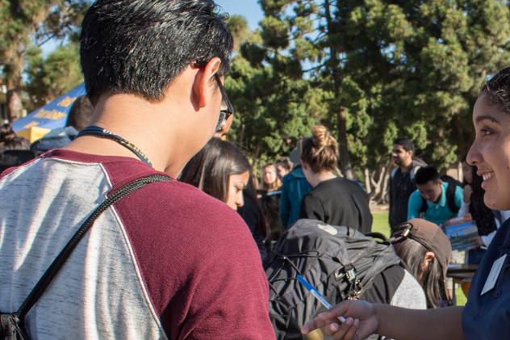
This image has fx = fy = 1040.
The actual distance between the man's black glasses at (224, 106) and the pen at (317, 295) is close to 55.1cm.
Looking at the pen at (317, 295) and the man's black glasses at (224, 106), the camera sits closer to the man's black glasses.
